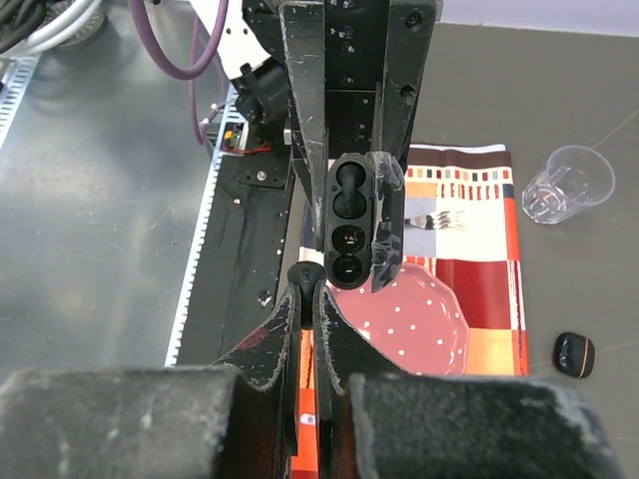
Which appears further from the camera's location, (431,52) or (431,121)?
(431,52)

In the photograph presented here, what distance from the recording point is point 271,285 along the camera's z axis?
53.5cm

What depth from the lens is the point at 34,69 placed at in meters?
0.656

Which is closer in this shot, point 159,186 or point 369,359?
point 369,359

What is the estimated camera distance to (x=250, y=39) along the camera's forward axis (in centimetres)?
45.2

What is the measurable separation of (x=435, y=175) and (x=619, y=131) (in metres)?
0.304

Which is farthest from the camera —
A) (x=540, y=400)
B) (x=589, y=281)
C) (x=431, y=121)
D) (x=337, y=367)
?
(x=431, y=121)

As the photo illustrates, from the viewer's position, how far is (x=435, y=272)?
21.08 inches

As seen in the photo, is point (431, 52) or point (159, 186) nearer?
point (159, 186)

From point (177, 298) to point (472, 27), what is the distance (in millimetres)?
659

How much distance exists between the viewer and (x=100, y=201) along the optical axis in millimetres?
576

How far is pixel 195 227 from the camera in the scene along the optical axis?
0.562 metres

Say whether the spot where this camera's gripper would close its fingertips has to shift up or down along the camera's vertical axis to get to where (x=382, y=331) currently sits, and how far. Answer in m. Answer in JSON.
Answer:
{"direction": "down", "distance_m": 0.094}

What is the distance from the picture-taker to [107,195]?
579mm

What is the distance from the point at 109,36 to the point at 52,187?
0.295m

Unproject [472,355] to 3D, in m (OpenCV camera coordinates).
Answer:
(0.196, 0.145, 0.498)

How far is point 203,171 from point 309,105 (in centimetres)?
42.8

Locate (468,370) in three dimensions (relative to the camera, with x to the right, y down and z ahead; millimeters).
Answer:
(189, 162, 492)

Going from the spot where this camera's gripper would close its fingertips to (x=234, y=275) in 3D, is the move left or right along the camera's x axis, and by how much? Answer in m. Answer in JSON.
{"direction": "left", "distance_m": 0.113}

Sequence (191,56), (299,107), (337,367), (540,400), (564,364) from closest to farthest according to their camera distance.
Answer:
1. (540,400)
2. (337,367)
3. (299,107)
4. (564,364)
5. (191,56)

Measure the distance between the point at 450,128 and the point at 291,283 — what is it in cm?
54.8

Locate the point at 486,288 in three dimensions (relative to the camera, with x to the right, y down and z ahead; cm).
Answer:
(22.5, 6.2, 52.3)

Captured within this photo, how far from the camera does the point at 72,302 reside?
20.86 inches

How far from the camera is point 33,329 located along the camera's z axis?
519mm

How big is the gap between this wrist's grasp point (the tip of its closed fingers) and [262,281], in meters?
0.396

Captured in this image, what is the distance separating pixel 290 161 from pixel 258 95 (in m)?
0.131

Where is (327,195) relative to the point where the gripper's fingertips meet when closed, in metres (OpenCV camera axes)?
(0.008, -0.044, 0.046)
